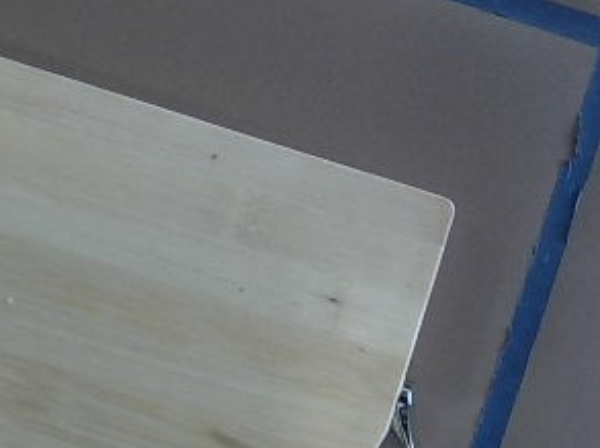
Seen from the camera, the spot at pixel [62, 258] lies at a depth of 13 inches.
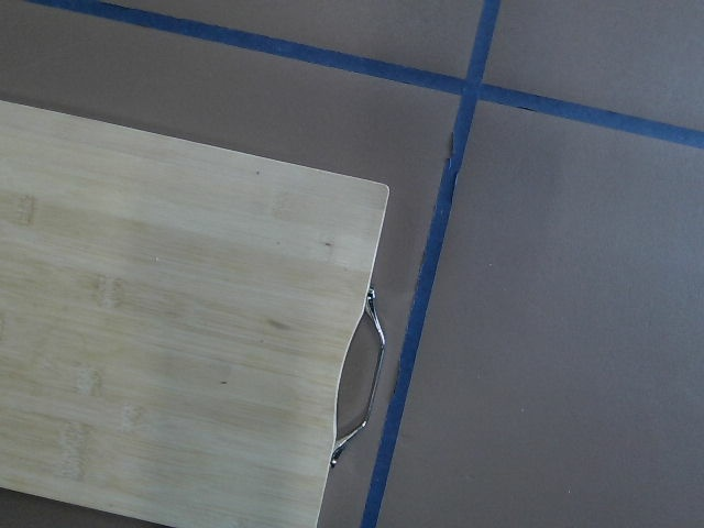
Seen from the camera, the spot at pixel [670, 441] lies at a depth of 13 inches.
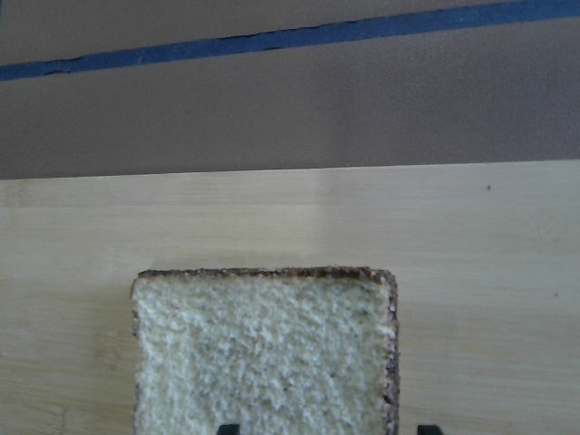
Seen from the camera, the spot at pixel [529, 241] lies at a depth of 6 inches.
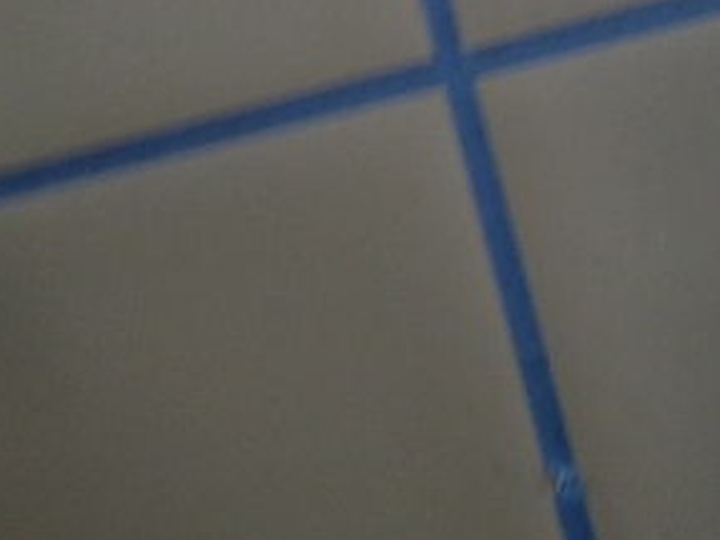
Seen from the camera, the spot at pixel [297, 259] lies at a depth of 15 inches.
